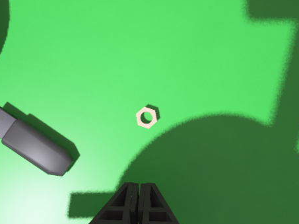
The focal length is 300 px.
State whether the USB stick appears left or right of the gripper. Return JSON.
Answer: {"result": "left"}
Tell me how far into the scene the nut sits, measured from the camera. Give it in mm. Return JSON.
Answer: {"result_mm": 151}
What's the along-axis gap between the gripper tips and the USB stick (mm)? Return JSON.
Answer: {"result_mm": 23}
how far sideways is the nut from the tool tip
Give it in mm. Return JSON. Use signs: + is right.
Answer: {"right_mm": 3}
